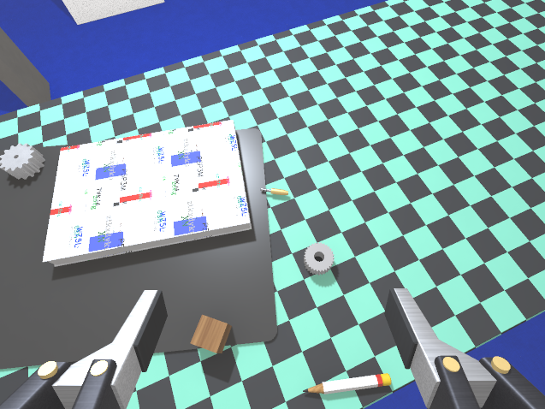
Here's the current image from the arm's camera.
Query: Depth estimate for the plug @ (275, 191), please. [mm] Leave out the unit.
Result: 396
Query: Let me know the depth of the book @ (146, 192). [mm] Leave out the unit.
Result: 387
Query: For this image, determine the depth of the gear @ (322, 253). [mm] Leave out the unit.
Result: 353
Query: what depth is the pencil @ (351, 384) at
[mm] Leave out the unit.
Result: 300
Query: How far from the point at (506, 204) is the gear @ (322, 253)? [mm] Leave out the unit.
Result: 246
